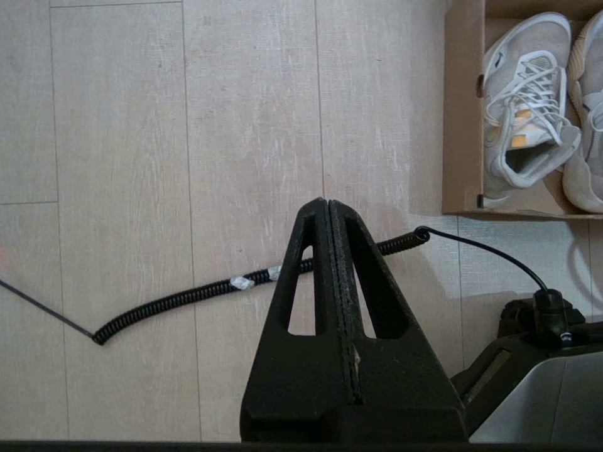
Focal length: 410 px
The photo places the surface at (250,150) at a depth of 64 centimeters.
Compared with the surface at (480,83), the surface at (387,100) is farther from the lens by 12 centimeters.
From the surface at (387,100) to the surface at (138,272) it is 47 centimeters.
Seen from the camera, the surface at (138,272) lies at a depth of 63 centimeters.
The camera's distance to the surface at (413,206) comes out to 65 centimeters.
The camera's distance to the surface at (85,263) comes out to 63 centimeters.
